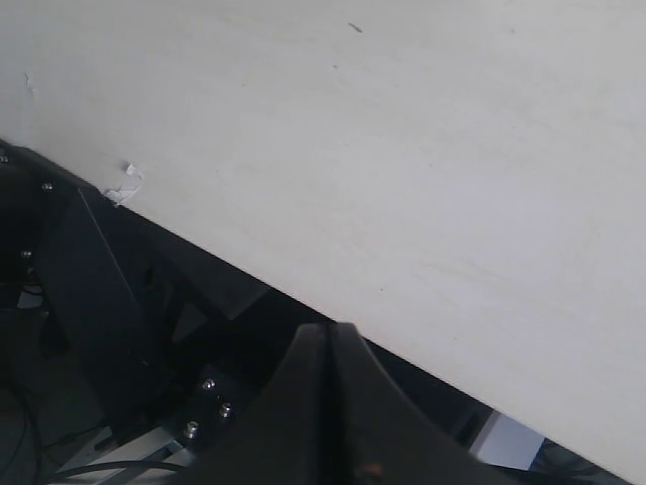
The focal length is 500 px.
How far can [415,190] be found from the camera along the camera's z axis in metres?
0.37

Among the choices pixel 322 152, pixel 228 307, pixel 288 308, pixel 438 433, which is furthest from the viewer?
pixel 228 307

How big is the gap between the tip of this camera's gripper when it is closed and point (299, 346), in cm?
2.1

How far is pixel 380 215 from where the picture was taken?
0.38 m

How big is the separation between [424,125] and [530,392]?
19.8cm

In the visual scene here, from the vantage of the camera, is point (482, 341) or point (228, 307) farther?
point (228, 307)

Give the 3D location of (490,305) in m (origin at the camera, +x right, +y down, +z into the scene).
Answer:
(0.117, 0.058, 0.346)

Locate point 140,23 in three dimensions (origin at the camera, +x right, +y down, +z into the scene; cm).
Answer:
(-17.4, -19.1, 48.2)

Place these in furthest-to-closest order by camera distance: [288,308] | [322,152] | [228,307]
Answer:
[228,307]
[288,308]
[322,152]

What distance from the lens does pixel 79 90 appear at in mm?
514

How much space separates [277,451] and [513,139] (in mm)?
320

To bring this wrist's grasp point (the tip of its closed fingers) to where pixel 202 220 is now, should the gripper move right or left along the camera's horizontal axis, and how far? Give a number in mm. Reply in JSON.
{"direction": "left", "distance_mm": 109}

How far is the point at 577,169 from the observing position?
32.6 cm

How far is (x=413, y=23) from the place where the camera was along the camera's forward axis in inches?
14.69

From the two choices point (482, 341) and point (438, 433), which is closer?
point (438, 433)

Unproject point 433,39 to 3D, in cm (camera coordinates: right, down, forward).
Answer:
(8.2, -13.3, 36.6)

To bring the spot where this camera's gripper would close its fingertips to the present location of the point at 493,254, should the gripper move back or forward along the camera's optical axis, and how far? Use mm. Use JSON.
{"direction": "forward", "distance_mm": 226}

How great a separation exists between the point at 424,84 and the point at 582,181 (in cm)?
12.7

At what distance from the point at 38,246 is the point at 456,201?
421mm

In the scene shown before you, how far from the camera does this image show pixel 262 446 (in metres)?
0.07

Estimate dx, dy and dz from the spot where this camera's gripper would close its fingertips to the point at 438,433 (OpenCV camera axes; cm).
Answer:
(1.6, -0.3, -4.7)

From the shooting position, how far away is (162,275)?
55.2cm

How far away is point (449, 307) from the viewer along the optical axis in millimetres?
357

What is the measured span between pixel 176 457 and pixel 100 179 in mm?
278

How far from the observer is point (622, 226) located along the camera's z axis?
315 mm

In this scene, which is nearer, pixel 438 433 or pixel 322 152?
pixel 438 433

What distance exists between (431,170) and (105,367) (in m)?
0.39
